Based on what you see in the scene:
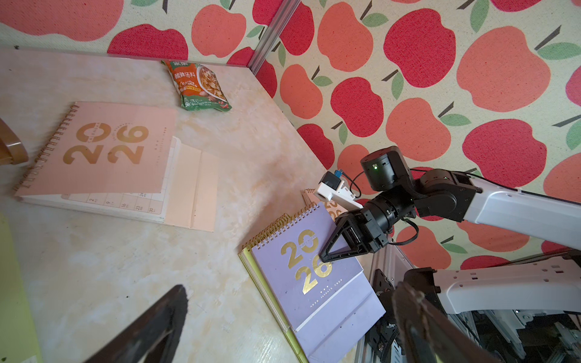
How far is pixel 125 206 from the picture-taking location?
265mm

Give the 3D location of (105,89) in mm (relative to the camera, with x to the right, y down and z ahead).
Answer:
(-304, -139, 341)

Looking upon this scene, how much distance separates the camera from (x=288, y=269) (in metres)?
0.327

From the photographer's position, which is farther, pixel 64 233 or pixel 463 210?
pixel 463 210

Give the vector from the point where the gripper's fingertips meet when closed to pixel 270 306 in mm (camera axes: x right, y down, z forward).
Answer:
(-26, 142, 229)

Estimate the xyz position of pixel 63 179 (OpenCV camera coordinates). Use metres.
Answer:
(-0.249, 0.002, 0.226)

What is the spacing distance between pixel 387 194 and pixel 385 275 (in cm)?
35.1

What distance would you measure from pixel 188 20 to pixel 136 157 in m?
0.385

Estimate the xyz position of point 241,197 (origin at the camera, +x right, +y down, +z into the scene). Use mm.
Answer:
(-90, 37, 405)

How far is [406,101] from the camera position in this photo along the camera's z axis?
58.9cm

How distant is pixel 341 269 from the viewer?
0.348 metres

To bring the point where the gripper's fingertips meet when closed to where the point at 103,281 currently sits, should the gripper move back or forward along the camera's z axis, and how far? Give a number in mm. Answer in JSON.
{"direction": "forward", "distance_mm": 129}

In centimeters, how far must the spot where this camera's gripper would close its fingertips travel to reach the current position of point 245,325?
25.3

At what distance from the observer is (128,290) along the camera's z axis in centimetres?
23.3

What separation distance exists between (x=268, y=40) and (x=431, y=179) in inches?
25.57

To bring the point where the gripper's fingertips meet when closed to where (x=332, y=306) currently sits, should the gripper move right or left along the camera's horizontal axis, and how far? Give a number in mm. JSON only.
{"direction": "right", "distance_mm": 75}

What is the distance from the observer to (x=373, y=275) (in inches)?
22.08

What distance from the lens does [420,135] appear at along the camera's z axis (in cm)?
60.3

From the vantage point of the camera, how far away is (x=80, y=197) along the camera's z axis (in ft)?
0.779

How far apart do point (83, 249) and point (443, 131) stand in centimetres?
78.1

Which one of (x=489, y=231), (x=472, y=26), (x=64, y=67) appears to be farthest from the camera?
(x=489, y=231)

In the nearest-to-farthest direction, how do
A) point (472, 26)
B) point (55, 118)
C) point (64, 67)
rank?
point (55, 118)
point (64, 67)
point (472, 26)

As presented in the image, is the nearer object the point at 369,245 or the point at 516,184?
the point at 369,245

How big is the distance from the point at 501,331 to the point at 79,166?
5.490ft

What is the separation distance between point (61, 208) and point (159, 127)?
0.467 ft

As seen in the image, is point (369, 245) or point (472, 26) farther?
point (472, 26)

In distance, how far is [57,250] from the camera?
0.706ft
